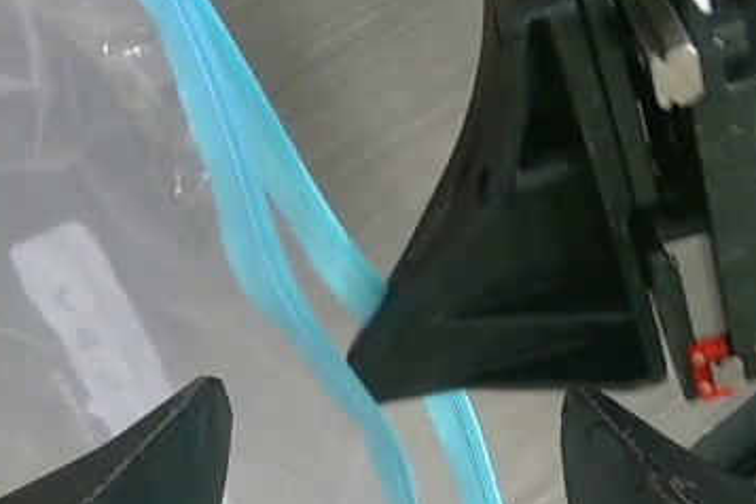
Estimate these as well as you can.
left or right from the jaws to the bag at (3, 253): left
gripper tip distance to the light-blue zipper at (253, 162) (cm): 8.0
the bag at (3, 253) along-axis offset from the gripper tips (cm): 15.1
